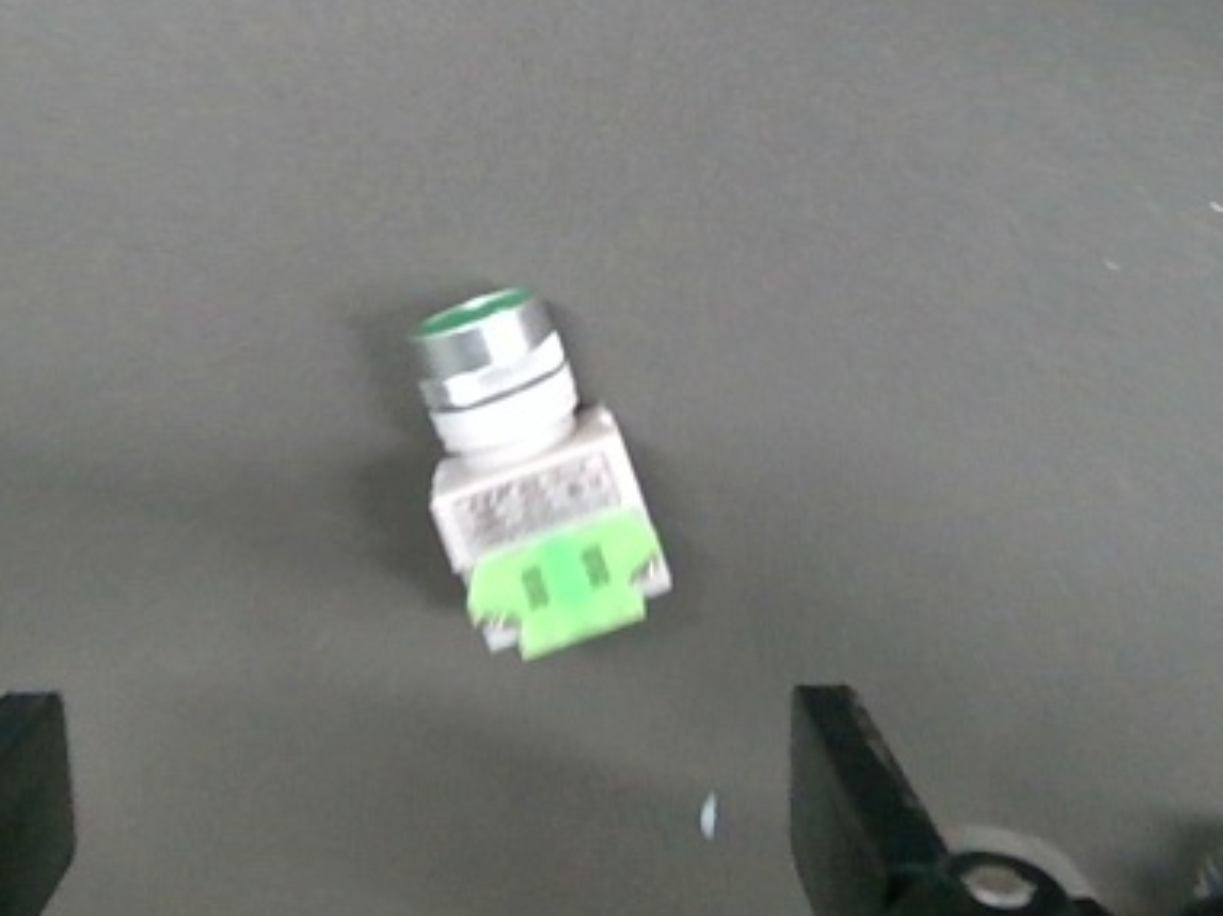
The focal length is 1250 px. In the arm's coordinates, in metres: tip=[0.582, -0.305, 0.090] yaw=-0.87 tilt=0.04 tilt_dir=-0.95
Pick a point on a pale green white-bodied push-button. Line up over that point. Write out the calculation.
Pale green white-bodied push-button: at (523, 478)
Where the gripper would land: (447, 564)
Offset right in the image ~ 0.015 m
Offset up in the image ~ 0.024 m
Image right, in the arm's axes = (cos(yaw), sin(yaw)) = (cos(-0.87), sin(-0.87)) = (0.645, -0.764)
Image up, in the arm's axes = (-sin(yaw), cos(yaw)) = (0.764, 0.645)
Move = offset right * image right + offset up * image up = 0.015 * (0.645, -0.764) + 0.024 * (0.764, 0.645) = (0.028, 0.004) m
New position = tip + move = (0.582, -0.305) + (0.028, 0.004) = (0.610, -0.301) m
Distance to move = sqrt(0.028**2 + 0.004**2) = 0.028 m
Lined up before moving (within 0.02 m)? 0.028 >= 0.02, so no
